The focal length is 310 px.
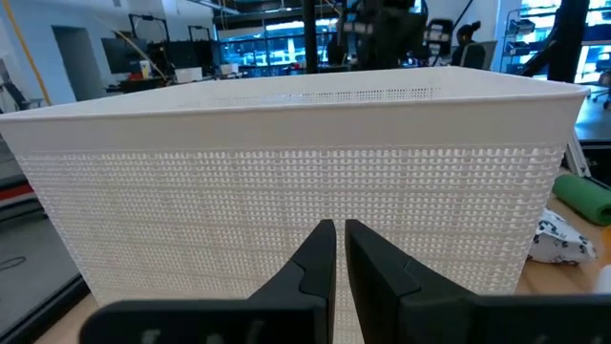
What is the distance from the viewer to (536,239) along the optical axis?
344 mm

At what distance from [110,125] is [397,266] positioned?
0.609ft

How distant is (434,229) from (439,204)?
0.017 m

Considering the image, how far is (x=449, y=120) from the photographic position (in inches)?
5.90

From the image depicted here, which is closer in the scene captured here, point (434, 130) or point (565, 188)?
point (434, 130)

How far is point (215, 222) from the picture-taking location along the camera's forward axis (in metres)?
0.203

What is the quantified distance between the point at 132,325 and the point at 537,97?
0.171 meters

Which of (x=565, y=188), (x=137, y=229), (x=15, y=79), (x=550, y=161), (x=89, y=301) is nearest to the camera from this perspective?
(x=550, y=161)

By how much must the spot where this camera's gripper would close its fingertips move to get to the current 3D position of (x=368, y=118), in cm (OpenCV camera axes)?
(2.0, -4.8, 4.6)

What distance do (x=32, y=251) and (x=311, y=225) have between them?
2738mm

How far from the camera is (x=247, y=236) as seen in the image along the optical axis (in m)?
0.203

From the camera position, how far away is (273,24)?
516.4cm

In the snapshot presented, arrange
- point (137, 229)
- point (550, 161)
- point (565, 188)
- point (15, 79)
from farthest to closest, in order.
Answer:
point (15, 79), point (565, 188), point (137, 229), point (550, 161)

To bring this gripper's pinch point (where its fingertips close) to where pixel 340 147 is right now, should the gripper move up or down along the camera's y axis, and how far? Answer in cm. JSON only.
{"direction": "up", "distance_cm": 3.4}

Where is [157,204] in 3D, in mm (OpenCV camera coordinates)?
(-101, 20, 205)

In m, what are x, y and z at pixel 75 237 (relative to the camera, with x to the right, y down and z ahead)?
(-0.178, 0.048, 0.235)

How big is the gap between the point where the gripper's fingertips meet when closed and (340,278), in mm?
109

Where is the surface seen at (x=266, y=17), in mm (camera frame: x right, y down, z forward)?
(-689, -2619, 5129)

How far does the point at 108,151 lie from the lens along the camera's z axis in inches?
7.58

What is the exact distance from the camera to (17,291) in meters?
1.719

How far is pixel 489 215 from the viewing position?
0.550ft

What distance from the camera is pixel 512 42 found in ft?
15.255

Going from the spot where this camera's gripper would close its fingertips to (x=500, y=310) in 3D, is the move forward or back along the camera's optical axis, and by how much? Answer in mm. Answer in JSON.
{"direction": "back", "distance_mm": 75}

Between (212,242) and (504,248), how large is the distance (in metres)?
0.181

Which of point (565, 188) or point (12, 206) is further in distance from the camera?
point (12, 206)

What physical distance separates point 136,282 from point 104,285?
0.110ft

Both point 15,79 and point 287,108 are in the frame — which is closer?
point 287,108
